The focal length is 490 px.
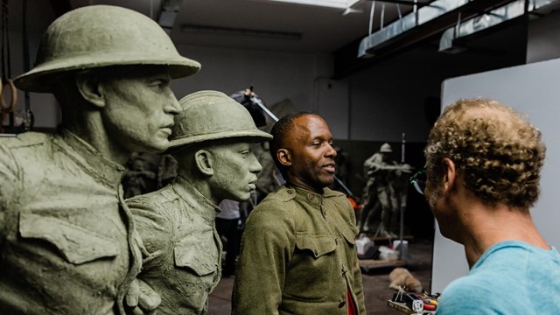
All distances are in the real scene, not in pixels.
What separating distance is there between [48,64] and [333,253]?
139cm

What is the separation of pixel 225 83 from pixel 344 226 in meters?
7.61

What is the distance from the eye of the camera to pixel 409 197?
1085 cm

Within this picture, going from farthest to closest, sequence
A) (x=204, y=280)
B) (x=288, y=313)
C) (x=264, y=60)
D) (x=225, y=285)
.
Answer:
1. (x=264, y=60)
2. (x=225, y=285)
3. (x=288, y=313)
4. (x=204, y=280)

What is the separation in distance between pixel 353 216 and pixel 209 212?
0.93 meters

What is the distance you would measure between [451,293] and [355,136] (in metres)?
9.71

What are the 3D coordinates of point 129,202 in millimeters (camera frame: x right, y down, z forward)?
(-500, 150, 1619)

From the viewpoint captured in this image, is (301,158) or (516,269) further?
(301,158)

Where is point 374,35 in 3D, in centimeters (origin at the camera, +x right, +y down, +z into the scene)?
(117, -151, 600)

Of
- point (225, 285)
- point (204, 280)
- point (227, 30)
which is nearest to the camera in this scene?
point (204, 280)

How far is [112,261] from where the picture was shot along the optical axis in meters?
1.22

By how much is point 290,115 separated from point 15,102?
5.24 feet

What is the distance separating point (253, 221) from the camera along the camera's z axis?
204 cm

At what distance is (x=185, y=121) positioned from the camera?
5.76 feet

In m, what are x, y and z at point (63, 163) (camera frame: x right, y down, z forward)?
(-0.53, 0.01, 1.20)

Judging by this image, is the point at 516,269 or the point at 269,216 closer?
the point at 516,269

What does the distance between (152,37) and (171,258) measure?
723 millimetres

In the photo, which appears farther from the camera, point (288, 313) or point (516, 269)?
point (288, 313)

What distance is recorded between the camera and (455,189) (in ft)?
4.01

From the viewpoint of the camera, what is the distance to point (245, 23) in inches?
312

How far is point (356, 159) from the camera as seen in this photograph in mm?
10609

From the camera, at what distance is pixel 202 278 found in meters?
1.67

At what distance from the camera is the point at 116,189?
1.30m
